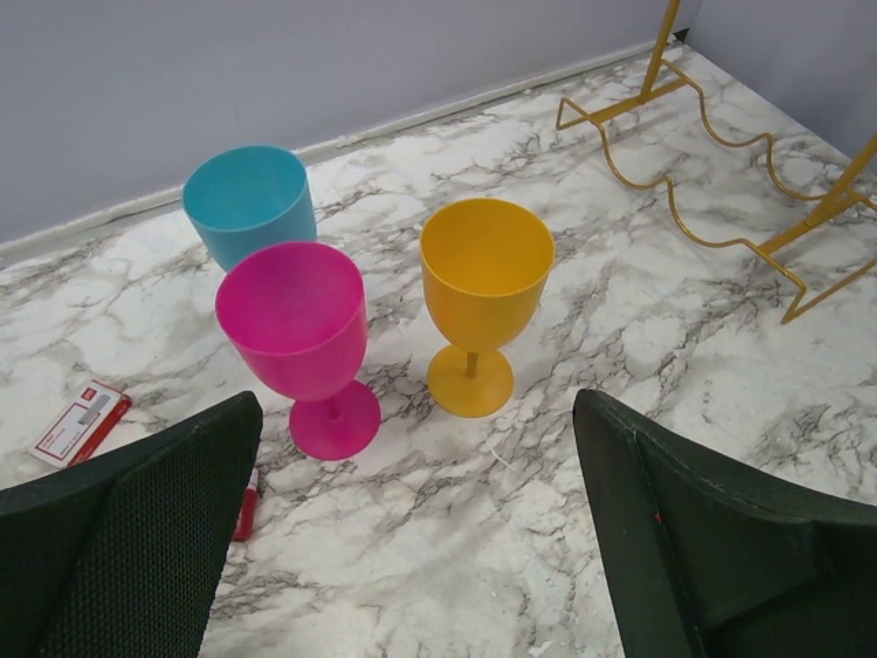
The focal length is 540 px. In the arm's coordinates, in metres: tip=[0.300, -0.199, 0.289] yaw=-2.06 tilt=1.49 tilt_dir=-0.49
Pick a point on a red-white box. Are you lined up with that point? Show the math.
Red-white box: pixel (92, 414)
Going straight down, the gripper lands at: (430, 591)
Offset right in the picture ≈ -0.271 m
Offset up in the picture ≈ 0.125 m
Picture right, in the arm's axes = (cos(yaw), sin(yaw)) = (cos(-2.06), sin(-2.06)) = (-0.470, -0.883)
Picture up, in the arm's axes = (-sin(yaw), cos(yaw)) = (0.883, -0.470)
Move = offset right × picture right + offset up × picture up = -0.271 × (-0.470, -0.883) + 0.125 × (0.883, -0.470) = (0.238, 0.181) m
Target = tip + move = (0.300, -0.199) + (0.238, 0.181) = (0.538, -0.018) m
Length of the move = √(0.238² + 0.181²) = 0.299 m
Lined up (within 0.02 m)? 0.299 ≥ 0.02, so no
